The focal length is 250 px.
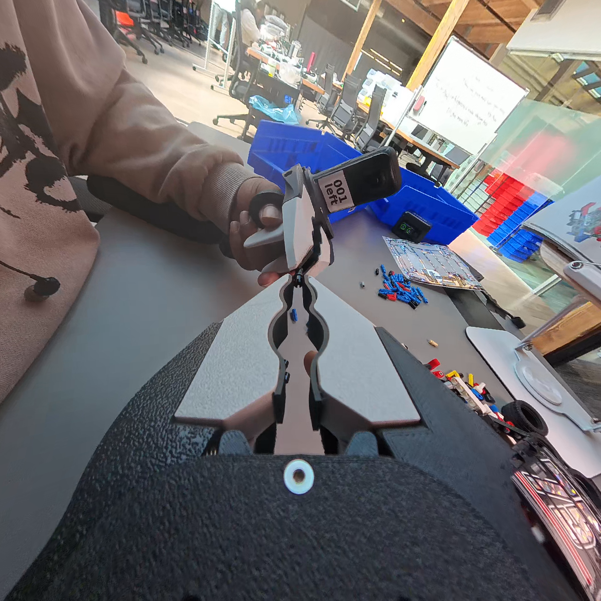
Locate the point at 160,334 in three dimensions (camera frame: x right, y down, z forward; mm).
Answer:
(-122, 29, 219)

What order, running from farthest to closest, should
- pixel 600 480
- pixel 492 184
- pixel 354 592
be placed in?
pixel 492 184 > pixel 600 480 > pixel 354 592

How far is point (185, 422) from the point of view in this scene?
6.3cm

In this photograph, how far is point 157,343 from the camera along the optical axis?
213 mm

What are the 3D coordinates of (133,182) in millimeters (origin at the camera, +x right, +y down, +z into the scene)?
(-194, -137, 294)

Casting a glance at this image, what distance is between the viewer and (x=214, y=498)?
0.153 feet

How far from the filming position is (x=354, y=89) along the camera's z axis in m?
3.782

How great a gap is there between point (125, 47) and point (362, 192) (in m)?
5.264

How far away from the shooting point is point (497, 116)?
245.7cm

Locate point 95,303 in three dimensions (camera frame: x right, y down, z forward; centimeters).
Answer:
(-17.5, 0.2, 21.5)

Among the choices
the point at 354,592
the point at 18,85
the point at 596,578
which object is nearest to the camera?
the point at 354,592

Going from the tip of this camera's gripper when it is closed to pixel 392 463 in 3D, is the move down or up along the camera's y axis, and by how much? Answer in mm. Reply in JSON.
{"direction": "down", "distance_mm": 48}

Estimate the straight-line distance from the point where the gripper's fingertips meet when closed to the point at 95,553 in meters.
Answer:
0.129

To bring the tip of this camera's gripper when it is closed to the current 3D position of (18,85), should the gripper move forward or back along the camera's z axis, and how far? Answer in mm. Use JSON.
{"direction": "forward", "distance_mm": 31}

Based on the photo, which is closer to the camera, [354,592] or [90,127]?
[354,592]

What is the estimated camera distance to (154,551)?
0.041 meters

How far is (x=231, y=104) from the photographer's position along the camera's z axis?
3678 mm

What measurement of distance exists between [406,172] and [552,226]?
1.603 ft

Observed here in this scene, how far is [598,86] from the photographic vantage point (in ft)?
12.132

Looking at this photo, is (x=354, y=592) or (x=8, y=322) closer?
(x=354, y=592)

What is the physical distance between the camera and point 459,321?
18.02 inches

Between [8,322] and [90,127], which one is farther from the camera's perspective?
[90,127]

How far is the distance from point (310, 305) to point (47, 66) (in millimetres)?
318

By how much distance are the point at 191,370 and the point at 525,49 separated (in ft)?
21.379

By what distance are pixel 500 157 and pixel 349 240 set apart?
18.401 ft

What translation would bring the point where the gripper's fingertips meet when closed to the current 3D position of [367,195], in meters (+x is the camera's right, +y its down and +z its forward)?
(0.070, -0.095, 0.110)

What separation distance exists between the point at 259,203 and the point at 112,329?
0.526ft
